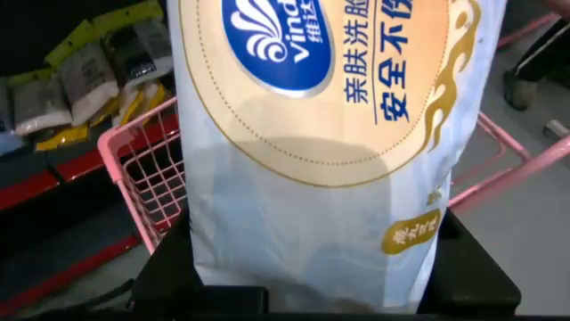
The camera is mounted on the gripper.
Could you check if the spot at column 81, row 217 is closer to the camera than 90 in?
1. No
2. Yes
2
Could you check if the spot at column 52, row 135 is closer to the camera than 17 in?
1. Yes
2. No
2
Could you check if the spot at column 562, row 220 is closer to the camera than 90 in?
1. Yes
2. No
1
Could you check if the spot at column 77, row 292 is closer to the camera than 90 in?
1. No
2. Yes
2
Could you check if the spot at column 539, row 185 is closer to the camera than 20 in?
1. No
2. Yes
1
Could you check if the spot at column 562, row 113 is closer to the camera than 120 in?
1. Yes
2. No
1
